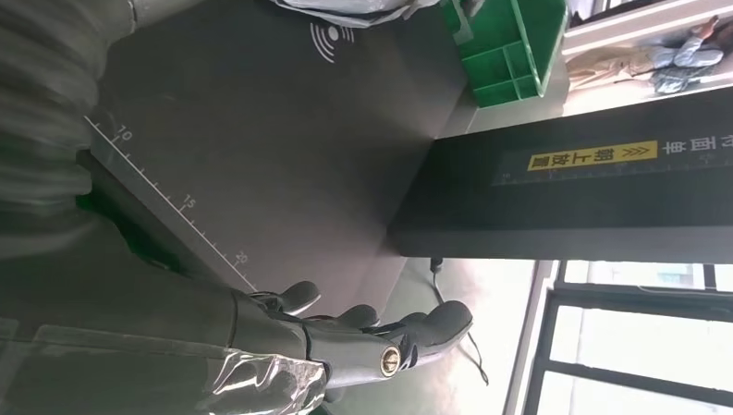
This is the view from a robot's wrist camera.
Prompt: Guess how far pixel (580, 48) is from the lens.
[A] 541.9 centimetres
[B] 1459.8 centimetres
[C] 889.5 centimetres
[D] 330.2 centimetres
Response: D

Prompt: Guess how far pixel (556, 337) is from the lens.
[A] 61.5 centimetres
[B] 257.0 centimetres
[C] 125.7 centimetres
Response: B

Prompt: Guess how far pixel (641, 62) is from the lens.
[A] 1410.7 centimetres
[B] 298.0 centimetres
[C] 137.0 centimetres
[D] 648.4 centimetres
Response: B

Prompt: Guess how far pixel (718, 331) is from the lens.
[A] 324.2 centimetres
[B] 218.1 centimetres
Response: B

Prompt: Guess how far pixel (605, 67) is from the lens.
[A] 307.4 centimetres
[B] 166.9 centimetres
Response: A

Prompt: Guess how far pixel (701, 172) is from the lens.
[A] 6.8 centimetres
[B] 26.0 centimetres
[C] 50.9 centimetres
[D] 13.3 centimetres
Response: B

